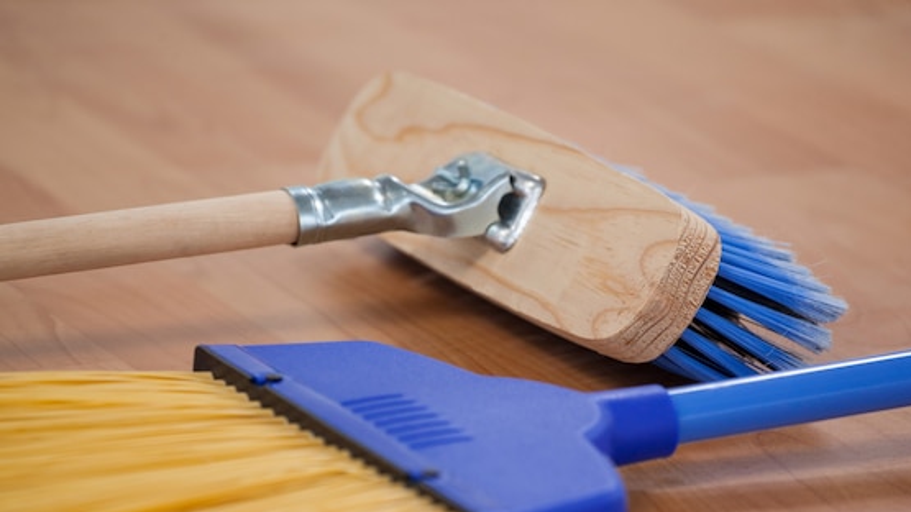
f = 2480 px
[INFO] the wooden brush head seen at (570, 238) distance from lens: 1069 mm
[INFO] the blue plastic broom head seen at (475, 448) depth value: 901 mm
